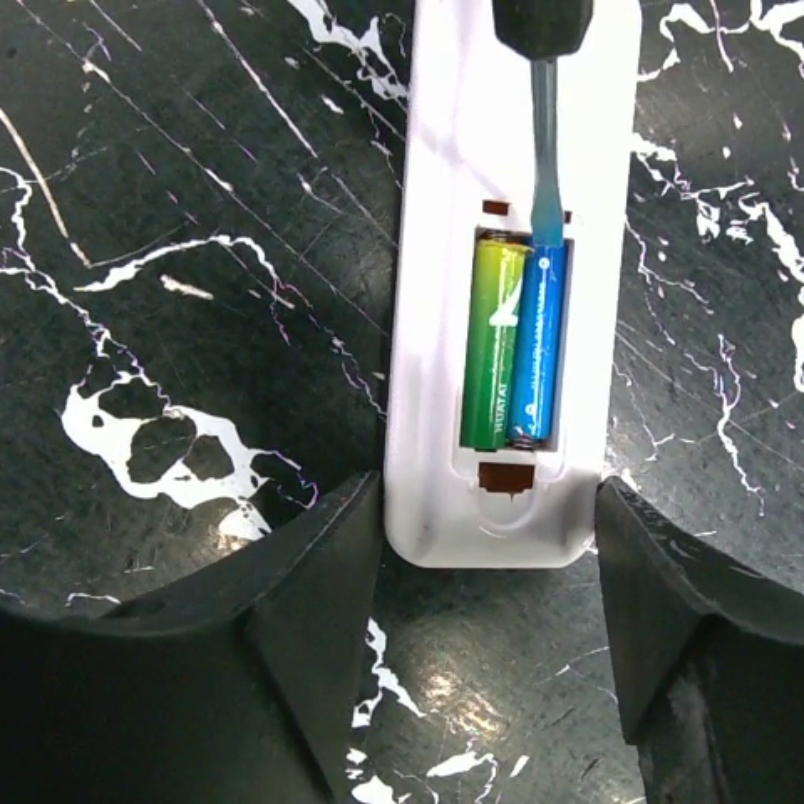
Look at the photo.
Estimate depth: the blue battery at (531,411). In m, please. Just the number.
0.140

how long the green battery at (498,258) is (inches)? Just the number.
1.8

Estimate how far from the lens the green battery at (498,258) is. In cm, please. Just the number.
13.6

